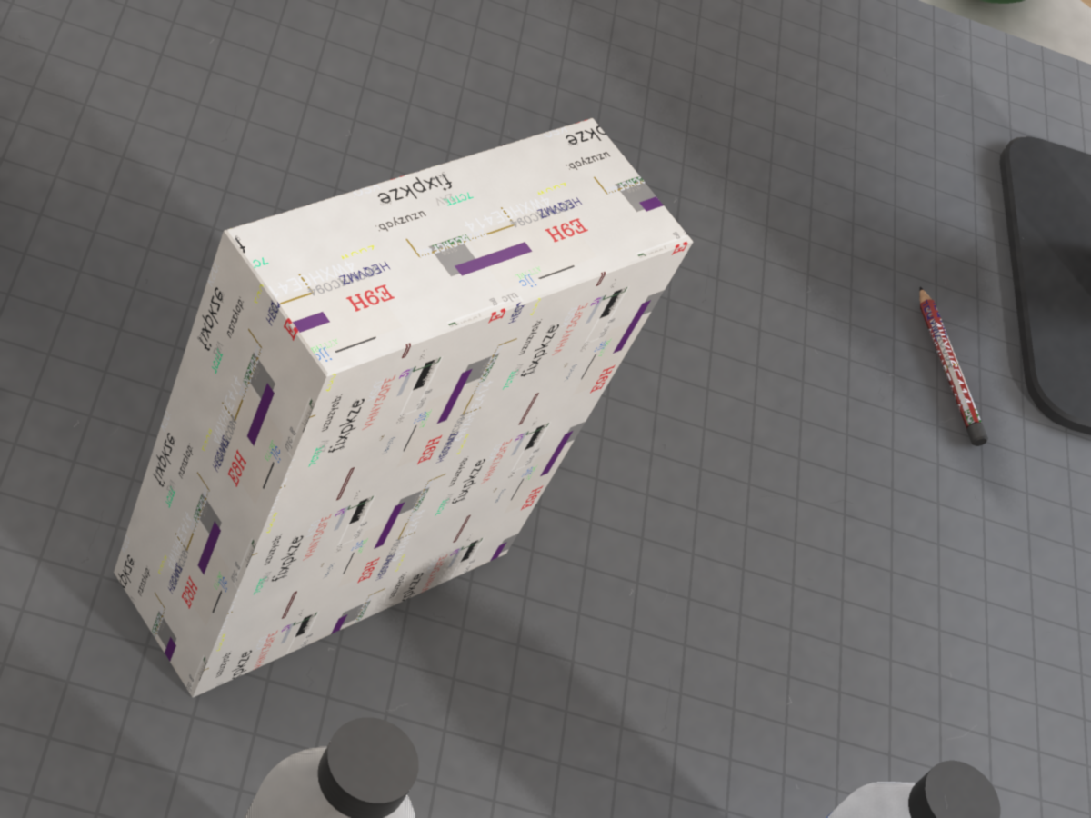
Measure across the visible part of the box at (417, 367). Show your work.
True size ≈ 23.7 cm
Opposite edges: (138, 496), (692, 241)
Apparent size = sqrt((692 - 138)^2 + (496 - 241)^2) = 610 px
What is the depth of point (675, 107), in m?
1.115
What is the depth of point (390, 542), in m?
0.792
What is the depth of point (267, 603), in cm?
76.6
